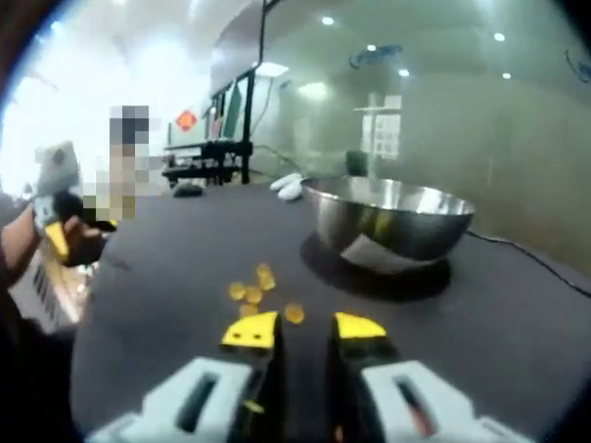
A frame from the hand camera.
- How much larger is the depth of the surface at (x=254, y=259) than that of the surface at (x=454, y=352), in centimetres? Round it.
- 14 cm
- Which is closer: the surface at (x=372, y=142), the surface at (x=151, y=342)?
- the surface at (x=151, y=342)
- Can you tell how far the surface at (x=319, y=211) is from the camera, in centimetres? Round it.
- 18 cm
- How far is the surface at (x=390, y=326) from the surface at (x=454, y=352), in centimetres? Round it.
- 6 cm
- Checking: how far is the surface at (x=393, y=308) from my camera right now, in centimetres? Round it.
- 16 cm
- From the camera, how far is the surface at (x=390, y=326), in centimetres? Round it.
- 14 cm
